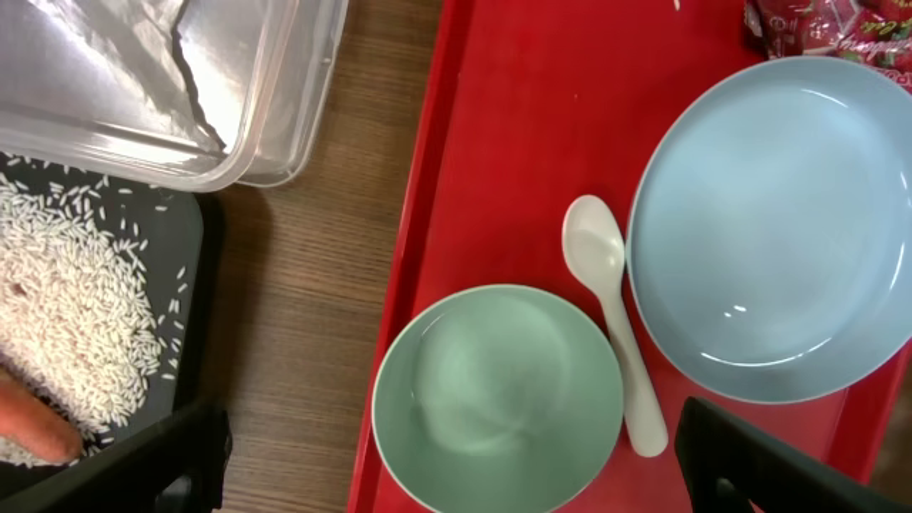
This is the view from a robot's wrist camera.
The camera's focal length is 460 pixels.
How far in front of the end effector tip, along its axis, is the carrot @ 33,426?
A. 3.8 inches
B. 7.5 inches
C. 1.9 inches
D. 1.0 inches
A
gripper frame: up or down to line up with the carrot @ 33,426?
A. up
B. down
B
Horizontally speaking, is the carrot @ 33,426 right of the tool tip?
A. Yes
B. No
B
